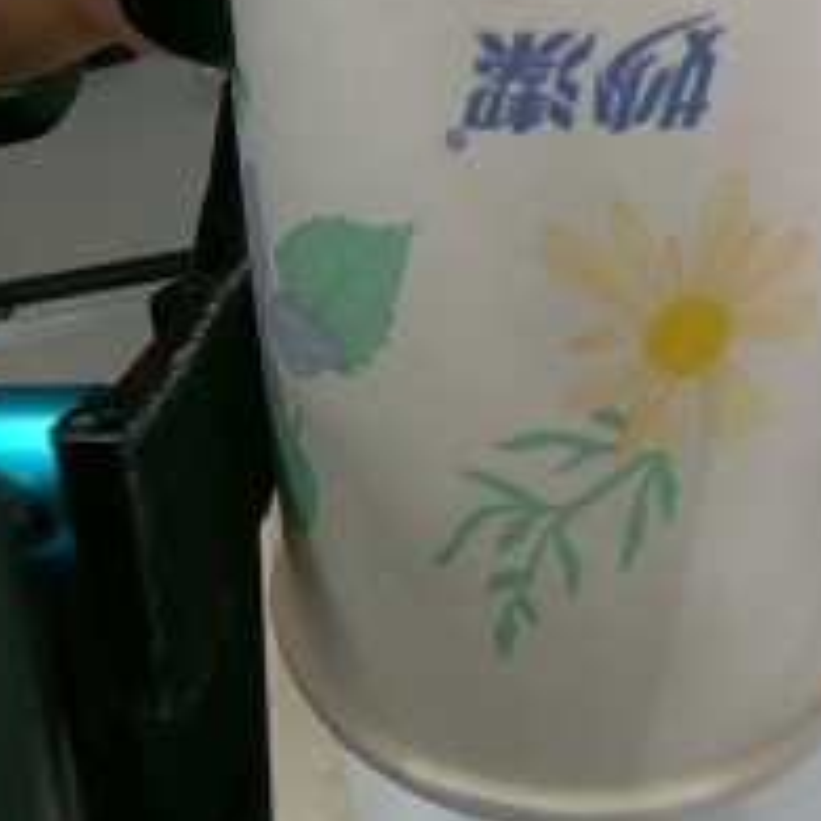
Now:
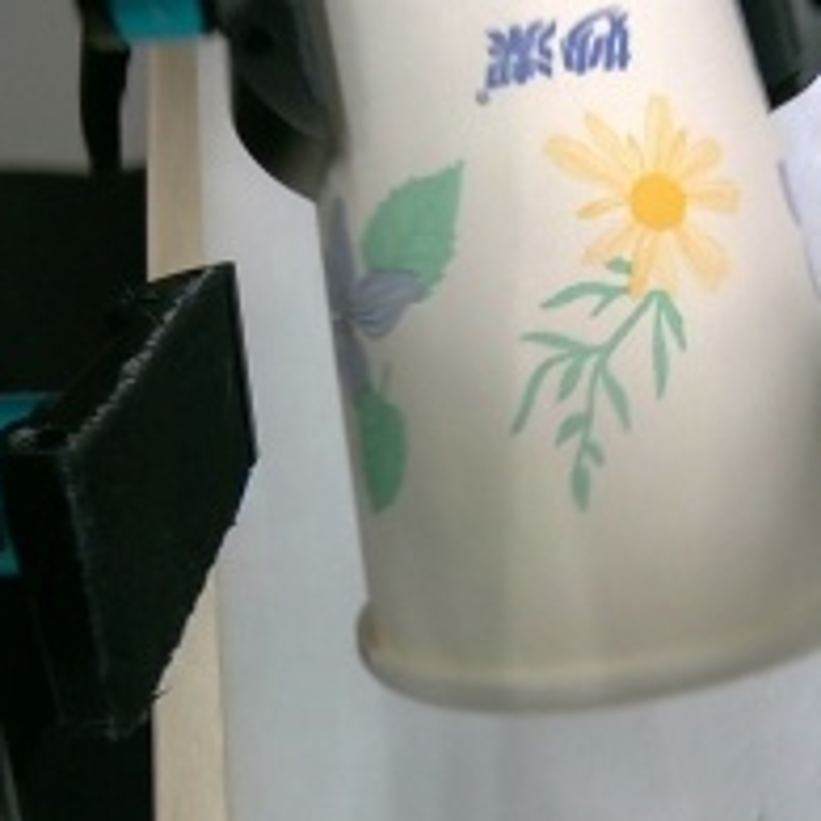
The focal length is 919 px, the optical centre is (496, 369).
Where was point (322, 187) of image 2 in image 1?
moved
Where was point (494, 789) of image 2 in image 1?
out of view
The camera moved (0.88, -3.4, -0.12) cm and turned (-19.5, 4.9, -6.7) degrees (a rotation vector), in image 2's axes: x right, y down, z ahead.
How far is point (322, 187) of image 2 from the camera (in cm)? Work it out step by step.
Same point in image 1: it moved, so can't triangulate
Depth by eye ≈ 11.6 cm
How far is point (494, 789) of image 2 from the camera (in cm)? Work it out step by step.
Same point in image 1: out of view, so can't triangulate
Depth by eye ≈ 17.1 cm
